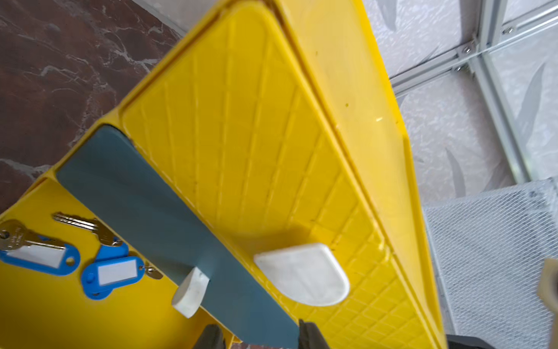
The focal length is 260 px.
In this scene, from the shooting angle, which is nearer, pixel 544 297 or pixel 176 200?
pixel 176 200

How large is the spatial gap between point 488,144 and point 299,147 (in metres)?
0.631

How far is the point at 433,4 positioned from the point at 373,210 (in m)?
0.535

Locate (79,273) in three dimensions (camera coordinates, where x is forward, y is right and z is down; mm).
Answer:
(185, -156, 72)

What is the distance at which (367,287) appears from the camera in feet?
0.384

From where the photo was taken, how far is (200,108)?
81 millimetres

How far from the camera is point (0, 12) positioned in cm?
19.7

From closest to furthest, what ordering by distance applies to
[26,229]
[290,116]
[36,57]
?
[290,116]
[26,229]
[36,57]

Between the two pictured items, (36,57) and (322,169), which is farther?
(36,57)

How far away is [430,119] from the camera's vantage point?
24.25 inches

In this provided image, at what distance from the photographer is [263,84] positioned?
0.072 m

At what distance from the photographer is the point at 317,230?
102mm

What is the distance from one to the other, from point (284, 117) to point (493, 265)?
2.021 feet

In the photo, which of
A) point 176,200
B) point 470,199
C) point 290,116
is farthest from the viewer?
point 470,199

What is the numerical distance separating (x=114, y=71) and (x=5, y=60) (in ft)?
0.287

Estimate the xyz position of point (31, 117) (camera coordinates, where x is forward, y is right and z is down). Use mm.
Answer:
(194, -197, -42)

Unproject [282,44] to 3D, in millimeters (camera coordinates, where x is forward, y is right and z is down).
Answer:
(65, 1, -30)

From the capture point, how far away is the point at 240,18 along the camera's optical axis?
6.4 cm

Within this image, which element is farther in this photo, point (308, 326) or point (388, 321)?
point (388, 321)

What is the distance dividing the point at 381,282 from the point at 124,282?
0.669 ft

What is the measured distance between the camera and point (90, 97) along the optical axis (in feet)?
0.779

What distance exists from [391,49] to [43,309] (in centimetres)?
64.7

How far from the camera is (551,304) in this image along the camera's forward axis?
0.175 meters
